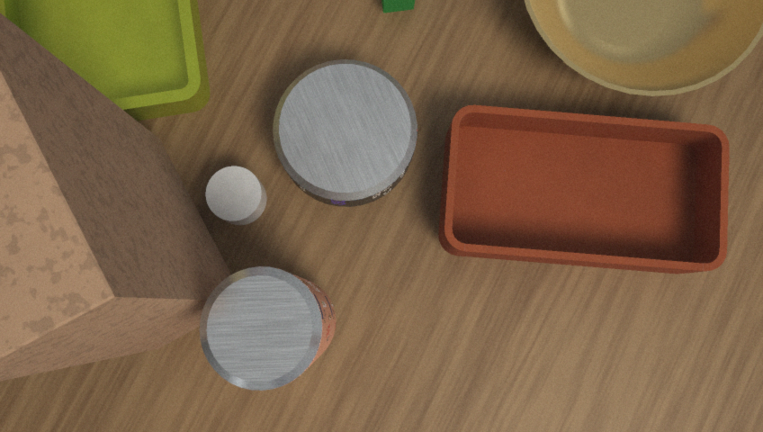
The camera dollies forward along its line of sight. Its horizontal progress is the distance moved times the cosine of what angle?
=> 83 degrees
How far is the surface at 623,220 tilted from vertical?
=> 90 degrees
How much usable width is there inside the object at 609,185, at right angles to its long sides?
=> 7.7 cm
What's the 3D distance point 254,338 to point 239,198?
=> 13.8 cm
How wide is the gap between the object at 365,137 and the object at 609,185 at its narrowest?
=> 1.9 cm
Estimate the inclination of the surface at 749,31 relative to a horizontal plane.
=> 68 degrees
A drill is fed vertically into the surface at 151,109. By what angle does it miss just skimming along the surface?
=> 1 degree
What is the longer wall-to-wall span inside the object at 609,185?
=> 15.3 cm
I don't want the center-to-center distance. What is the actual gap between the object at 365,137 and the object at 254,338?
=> 4.8 cm
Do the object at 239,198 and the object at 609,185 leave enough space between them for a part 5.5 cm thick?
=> yes
